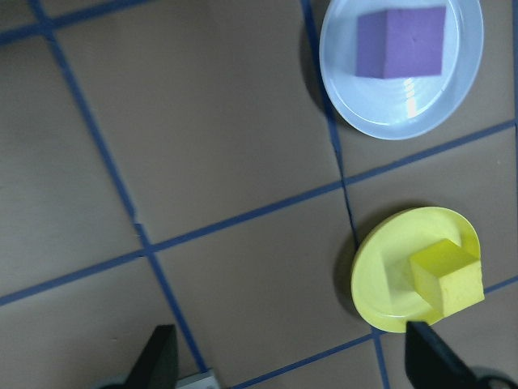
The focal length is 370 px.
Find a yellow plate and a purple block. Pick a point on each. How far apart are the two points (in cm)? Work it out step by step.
Yellow plate: at (385, 299), depth ≈ 50.4 cm
Purple block: at (400, 40), depth ≈ 33.2 cm
Gap in the image plane ≈ 28.1 cm
Depth gap = 50.4 − 33.2 = 17.2 cm
Total distance = √(gap in the image plane² + depth gap²) = √(28.1² + 17.2²) = 32.9 cm
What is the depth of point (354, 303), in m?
0.503
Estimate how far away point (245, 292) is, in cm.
46.7
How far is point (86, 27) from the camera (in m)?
0.344
